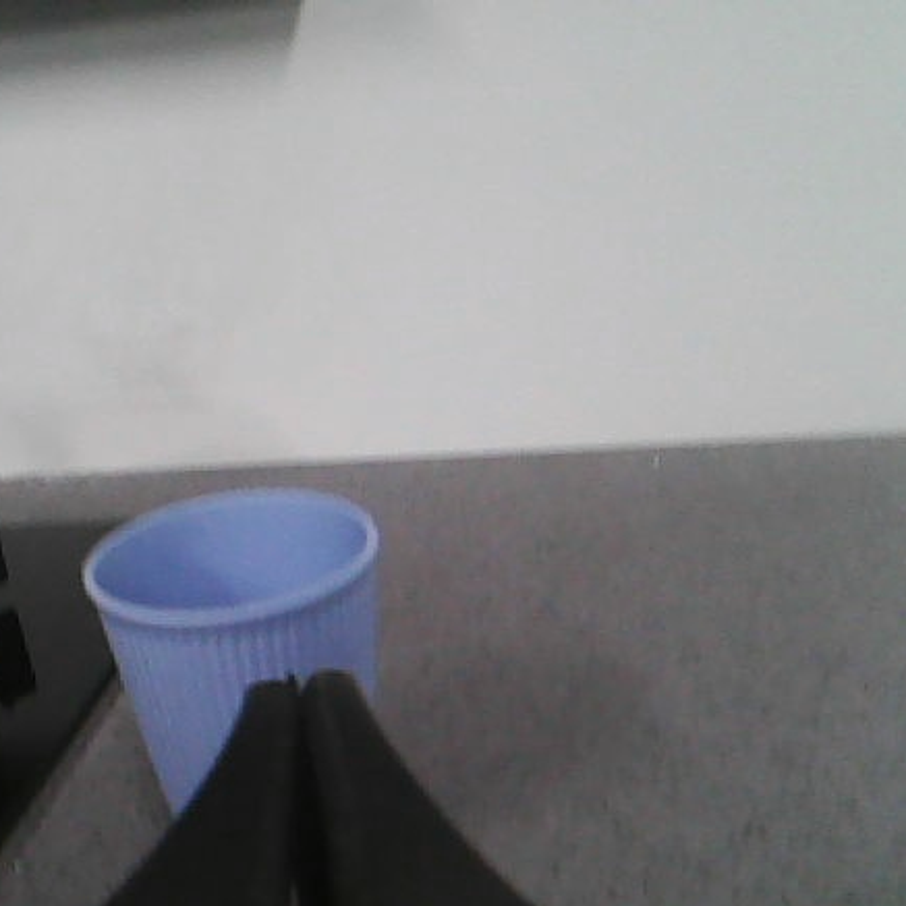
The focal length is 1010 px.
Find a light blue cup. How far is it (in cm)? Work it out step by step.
Position in the image: (224, 591)
Edge pixels: (122, 678), (374, 581)
Apparent span = √((374 − 122)² + (678 − 581)²) = 270 px
True span ≈ 8.5 cm
Distance = focal length × true span ÷ apparent span = 1010 × 8.5 ÷ 270 = 31.8 cm
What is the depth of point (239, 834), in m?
0.080
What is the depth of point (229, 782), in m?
0.088
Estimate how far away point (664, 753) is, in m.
0.343
